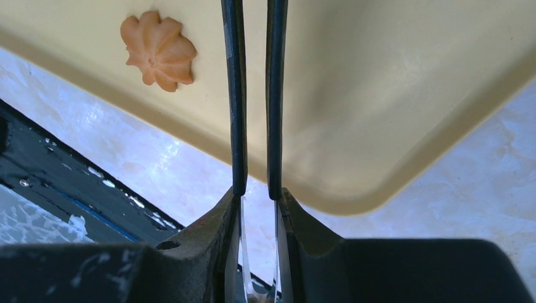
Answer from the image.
> How much left-right adjustment before the fingers are lined up with the tray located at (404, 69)? A rough figure will do.
Right: 0.07 metres.
> Need depth of the tray from the camera. A rough figure will do.
0.14 metres.
